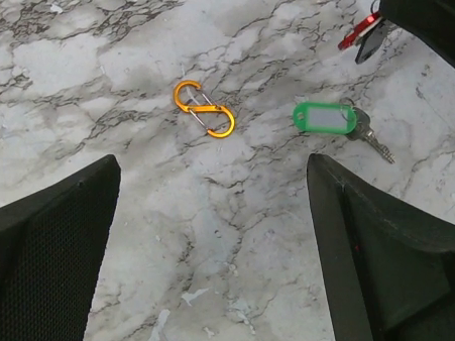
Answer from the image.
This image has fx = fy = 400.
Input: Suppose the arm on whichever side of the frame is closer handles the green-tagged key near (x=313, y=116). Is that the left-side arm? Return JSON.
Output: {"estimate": "no"}
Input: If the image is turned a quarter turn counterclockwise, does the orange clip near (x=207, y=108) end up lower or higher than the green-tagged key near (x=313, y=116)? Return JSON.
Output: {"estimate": "lower"}
